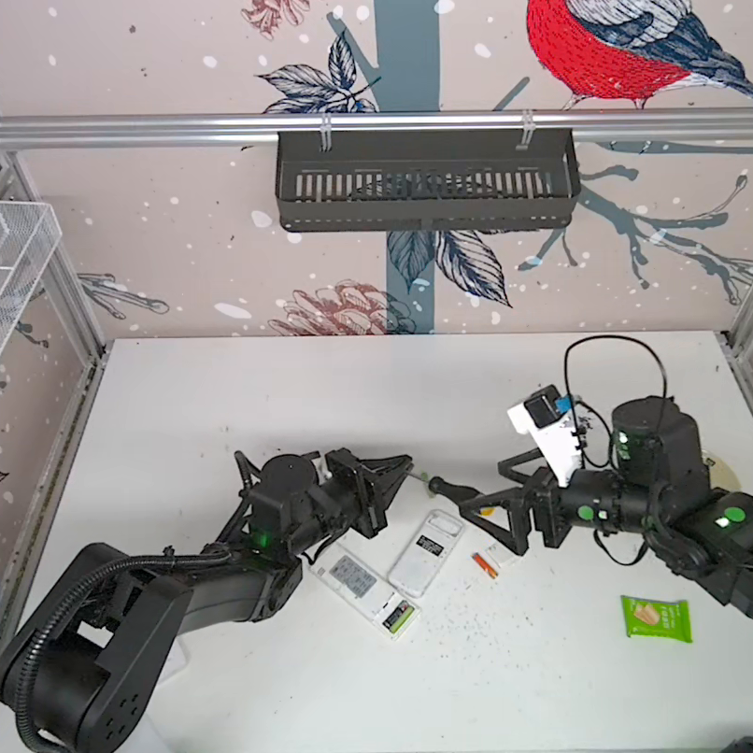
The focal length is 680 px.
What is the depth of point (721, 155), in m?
0.999
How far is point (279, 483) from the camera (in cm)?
70.0
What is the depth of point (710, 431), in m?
1.103
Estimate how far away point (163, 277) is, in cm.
116.5
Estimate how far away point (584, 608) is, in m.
0.907
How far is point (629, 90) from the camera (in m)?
0.938
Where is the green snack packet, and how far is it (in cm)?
(644, 618), 89.0 cm
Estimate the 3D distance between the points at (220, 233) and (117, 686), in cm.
78.7
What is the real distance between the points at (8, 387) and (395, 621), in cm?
66.5
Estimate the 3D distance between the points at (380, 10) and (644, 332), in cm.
72.6
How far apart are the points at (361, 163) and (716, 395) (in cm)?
71.4
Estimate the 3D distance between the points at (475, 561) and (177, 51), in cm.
79.1
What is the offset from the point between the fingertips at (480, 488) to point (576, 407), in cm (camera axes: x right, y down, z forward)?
7.7, -8.8, -9.5
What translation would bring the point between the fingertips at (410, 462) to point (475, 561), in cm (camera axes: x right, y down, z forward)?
9.4, 14.7, 9.0
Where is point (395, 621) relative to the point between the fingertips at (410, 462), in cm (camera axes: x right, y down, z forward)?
-1.8, 21.1, 3.0
